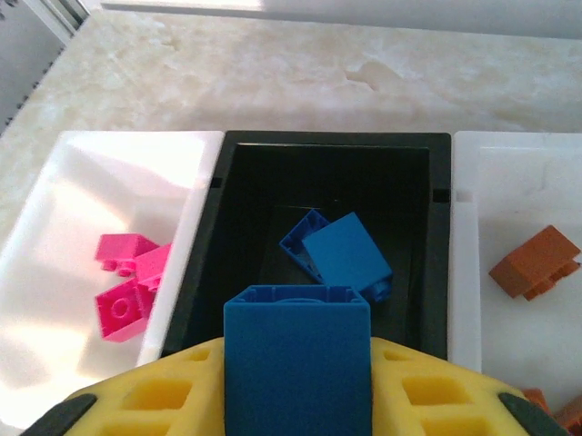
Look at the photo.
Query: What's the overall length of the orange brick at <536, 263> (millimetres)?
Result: 42mm
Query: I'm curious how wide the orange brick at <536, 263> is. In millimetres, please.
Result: 27mm
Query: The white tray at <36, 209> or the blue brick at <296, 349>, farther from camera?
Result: The white tray
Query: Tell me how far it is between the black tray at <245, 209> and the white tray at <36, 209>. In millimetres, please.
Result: 130mm
